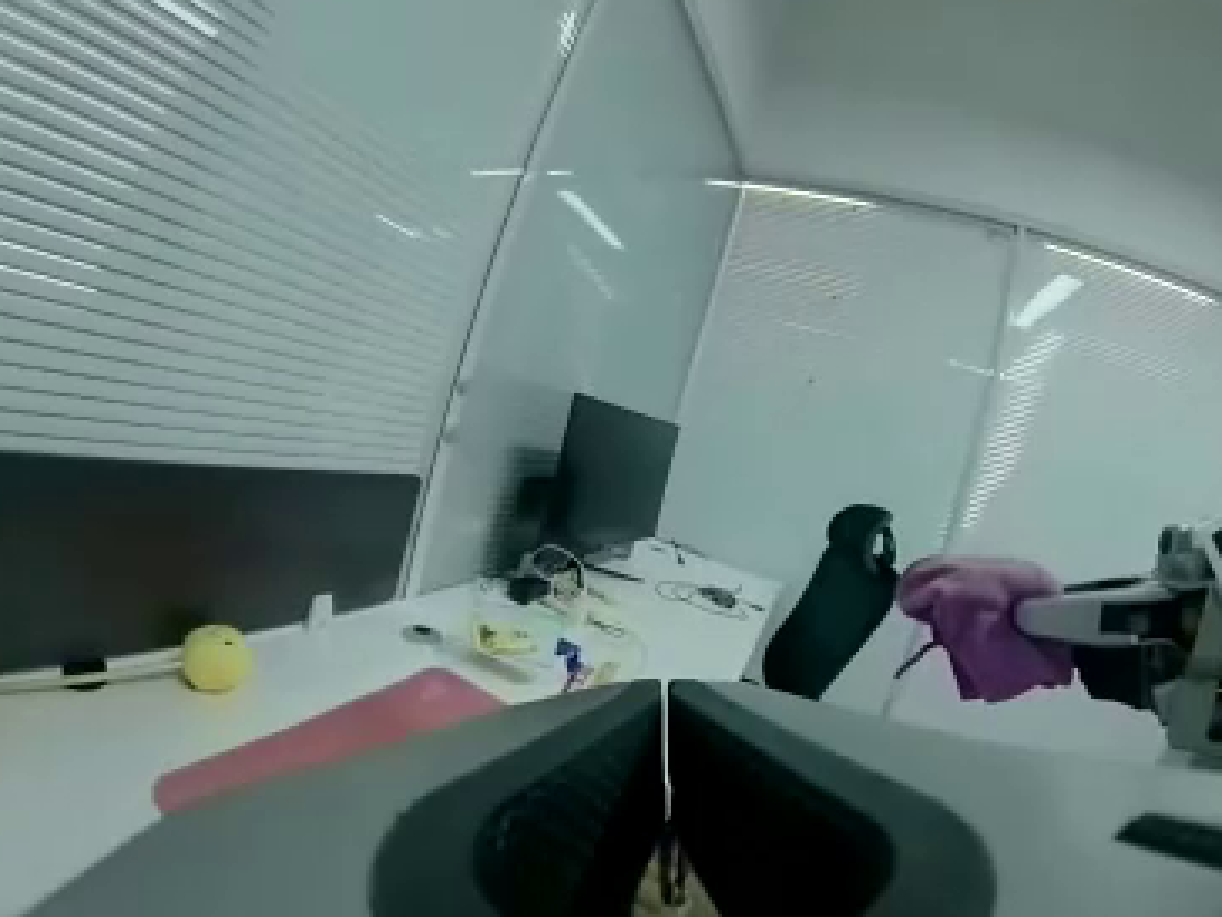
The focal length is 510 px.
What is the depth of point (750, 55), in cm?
174.8
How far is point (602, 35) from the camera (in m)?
0.94
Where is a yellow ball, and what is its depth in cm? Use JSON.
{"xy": [216, 649], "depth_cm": 43.2}
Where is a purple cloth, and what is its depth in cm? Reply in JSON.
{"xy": [961, 596], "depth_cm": 32.3}
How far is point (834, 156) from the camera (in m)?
1.93
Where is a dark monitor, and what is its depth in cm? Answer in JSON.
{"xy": [619, 455], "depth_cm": 122.6}
